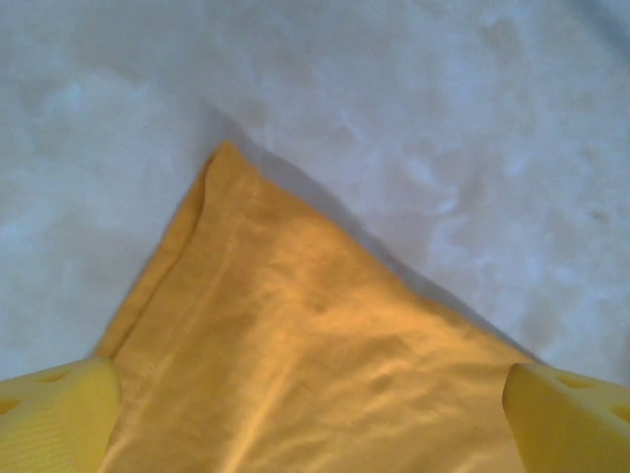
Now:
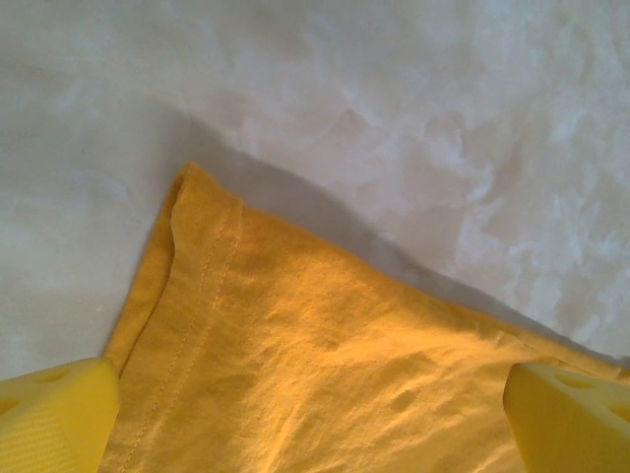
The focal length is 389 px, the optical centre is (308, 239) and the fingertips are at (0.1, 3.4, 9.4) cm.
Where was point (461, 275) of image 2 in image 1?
[434, 276]
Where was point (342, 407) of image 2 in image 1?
[326, 379]
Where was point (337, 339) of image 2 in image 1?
[324, 303]
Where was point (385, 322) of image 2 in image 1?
[365, 292]
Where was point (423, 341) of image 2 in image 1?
[400, 321]
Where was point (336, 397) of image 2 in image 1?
[321, 367]
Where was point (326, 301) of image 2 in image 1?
[317, 264]
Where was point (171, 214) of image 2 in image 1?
[205, 176]
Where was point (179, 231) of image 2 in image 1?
[211, 183]
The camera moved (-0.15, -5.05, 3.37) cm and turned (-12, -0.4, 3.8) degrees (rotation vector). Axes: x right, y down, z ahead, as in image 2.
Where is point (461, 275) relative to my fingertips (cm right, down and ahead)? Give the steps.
Match in image 1: (434, 276)
Lens distortion: small
Corrected for the turn = (434, 276) rotated by (12, 0.4, -3.8) degrees = (437, 186)
Parallax in y = 186 - 275 = -89 px
Pixels from centre = 186 - 239 = -53 px
Depth = (focal length × move down - pixels from centre × move ahead) / parallax = (389 × (-5.05) - (-53) × 3.37) / (-89) = (-1964.45 - (-178.61)) / (-89) = -1785.84 / (-89) = 20.1 cm
Right of the camera = (x - centre x) × depth / focal length = (461 - 308) × 20.1 / 389 = 7.9 cm
Down from the camera = (y - centre y) × depth / focal length = (275 - 239) × 20.1 / 389 = 1.9 cm
From the fingertips = (right, down, depth) - fingertips = (7.9, 1.9, 20.1) - (0.1, 3.4, 9.4) = (7.8, -1.5, 10.7) cm
Would closing now pinch that exact spot? no
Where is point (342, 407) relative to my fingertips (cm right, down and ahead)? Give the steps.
Match in image 1: (326, 379)
Lens distortion: small
Corrected for the turn = (326, 379) rotated by (12, 0.4, -3.8) degrees = (334, 291)
Parallax in y = 291 - 407 = -116 px
Pixels from centre = 291 - 239 = 52 px
Depth = (focal length × move down - pixels from centre × move ahead) / parallax = (389 × (-5.05) - 52 × 3.37) / (-116) = (-1964.45 - 175.24) / (-116) = -2139.69 / (-116) = 18.4 cm
Right of the camera = (x - centre x) × depth / focal length = (342 - 308) × 18.4 / 389 = 1.6 cm
Down from the camera = (y - centre y) × depth / focal length = (407 - 239) × 18.4 / 389 = 7.9 cm
From the fingertips = (right, down, depth) - fingertips = (1.6, 7.9, 18.4) - (0.1, 3.4, 9.4) = (1.5, 4.5, 9.0) cm
Would closing now pinch that exact spot? no
